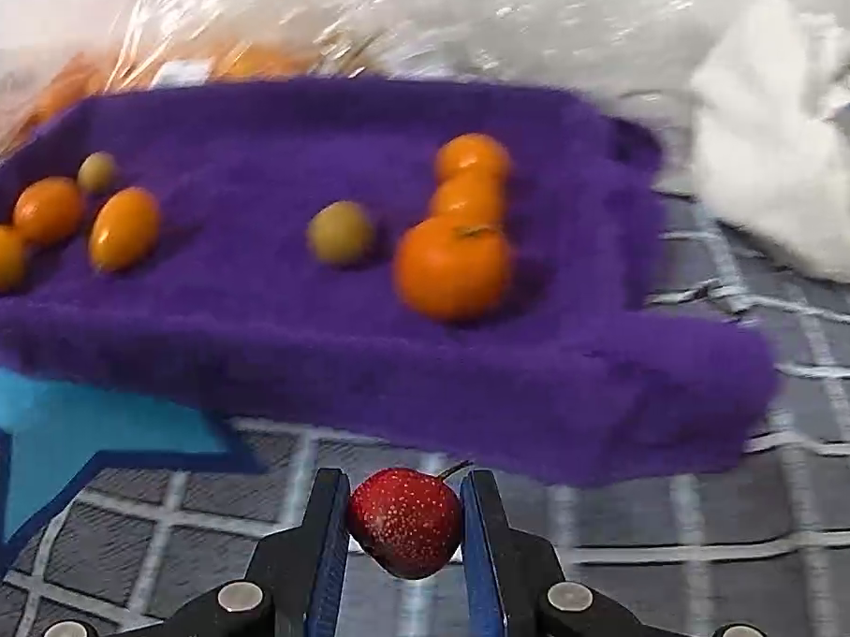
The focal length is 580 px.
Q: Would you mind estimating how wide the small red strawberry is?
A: About 2.3 centimeters.
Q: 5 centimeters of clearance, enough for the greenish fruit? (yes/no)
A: Yes
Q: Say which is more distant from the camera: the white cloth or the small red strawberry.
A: The white cloth lies farther out.
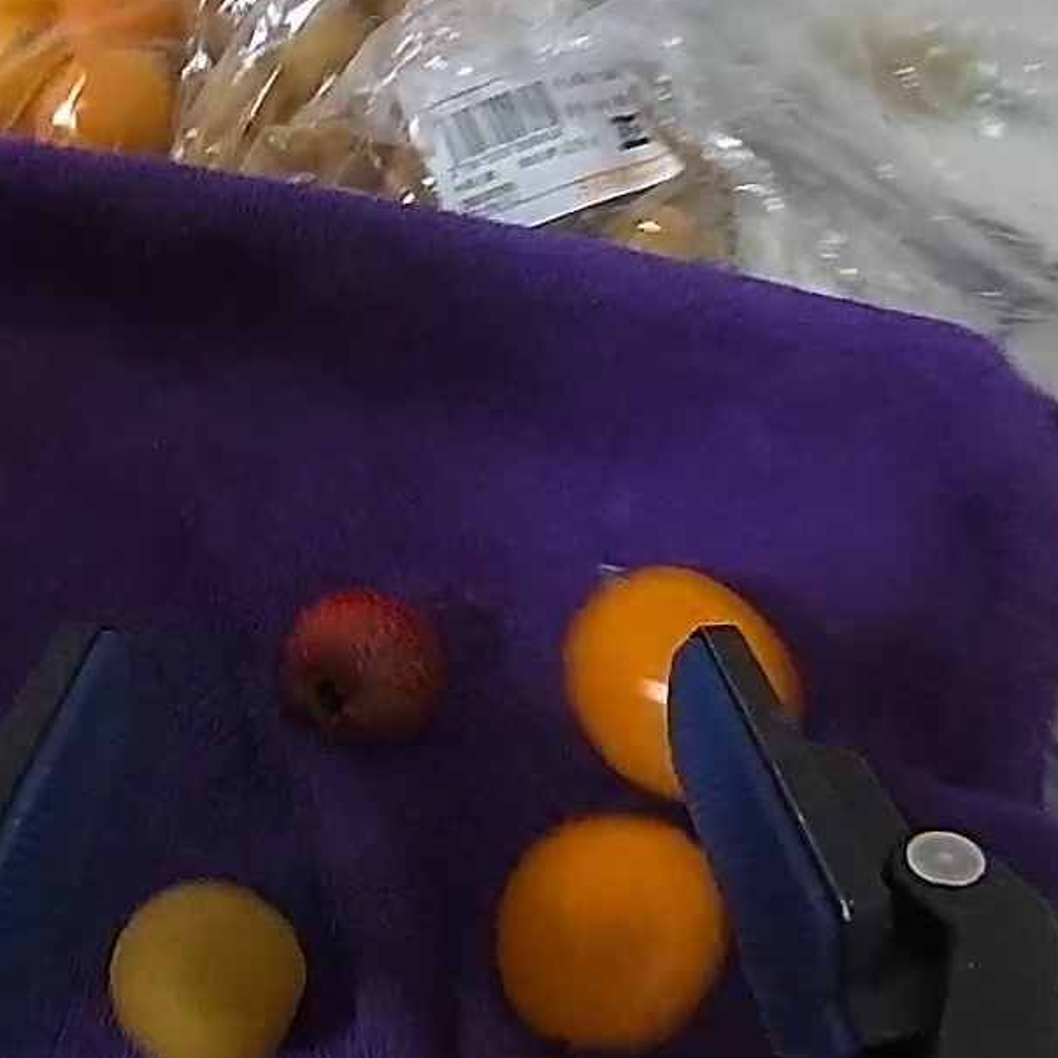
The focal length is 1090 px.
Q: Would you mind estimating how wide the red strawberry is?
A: About 2.4 centimeters.
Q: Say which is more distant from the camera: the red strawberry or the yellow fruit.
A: The red strawberry lies farther out.
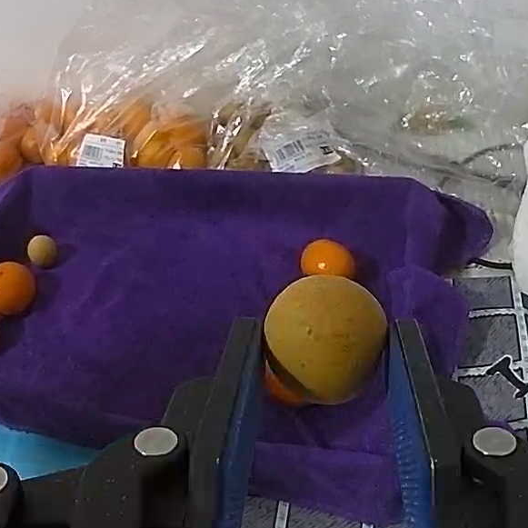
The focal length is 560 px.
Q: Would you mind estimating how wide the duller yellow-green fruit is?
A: About 2.6 centimeters.
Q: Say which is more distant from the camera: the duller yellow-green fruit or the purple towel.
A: The purple towel lies farther out.
